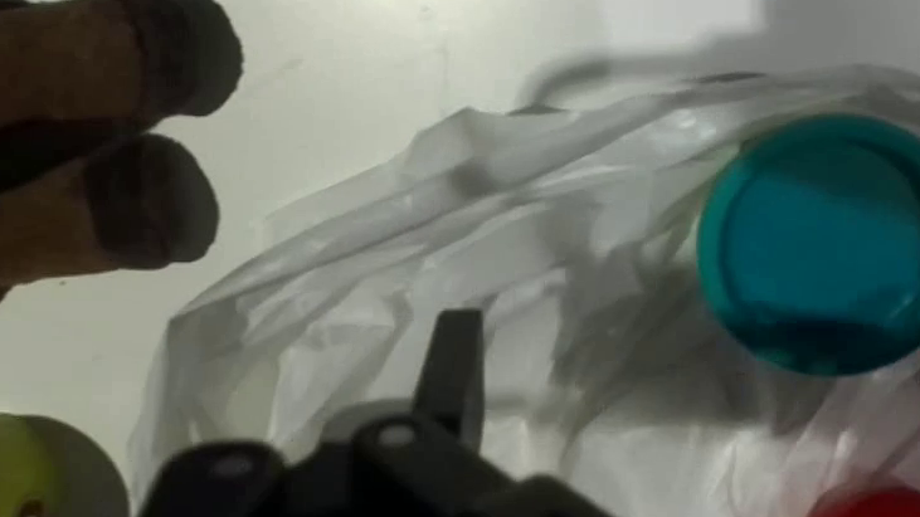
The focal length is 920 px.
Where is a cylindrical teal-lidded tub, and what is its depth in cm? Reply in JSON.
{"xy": [835, 243], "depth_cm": 17.9}
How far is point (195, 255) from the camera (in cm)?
24.9
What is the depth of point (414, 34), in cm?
23.0
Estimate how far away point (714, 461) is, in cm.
24.1
